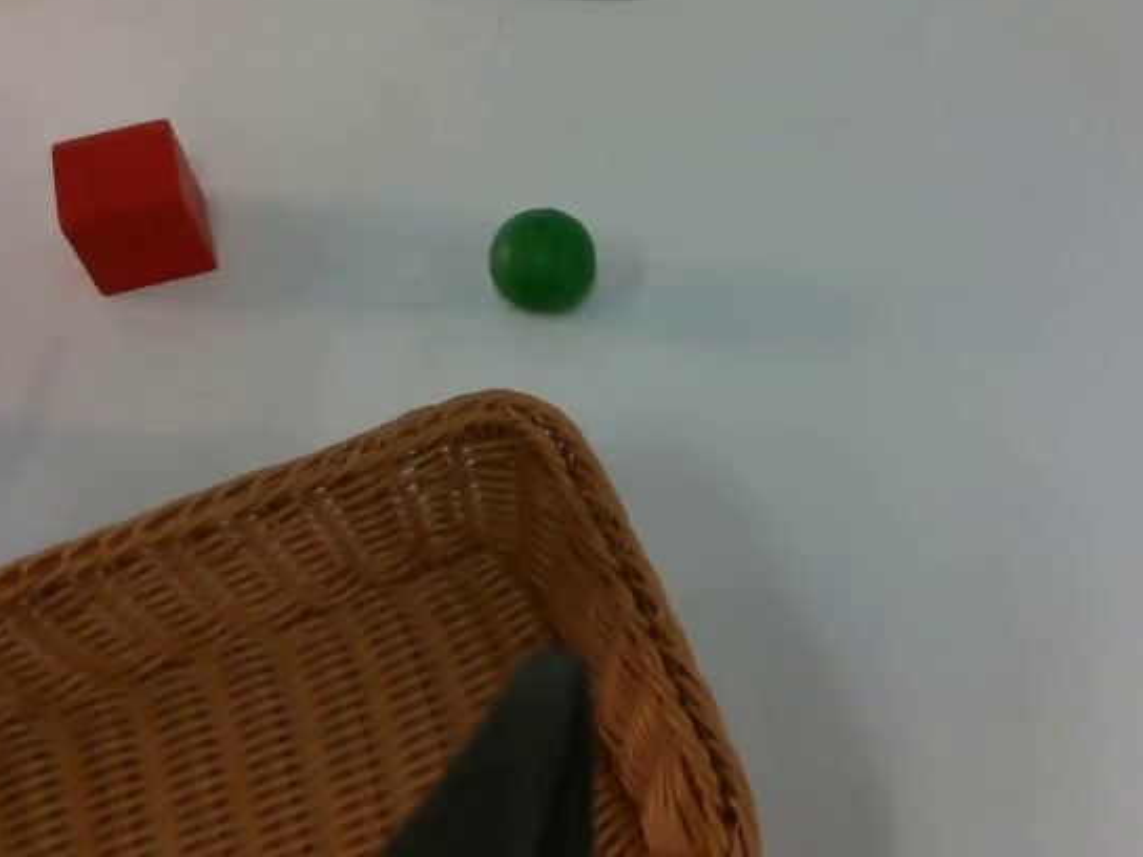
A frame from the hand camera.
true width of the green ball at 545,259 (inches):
1.7
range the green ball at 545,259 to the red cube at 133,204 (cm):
16.8
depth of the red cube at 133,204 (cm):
52.4
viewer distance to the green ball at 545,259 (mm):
524
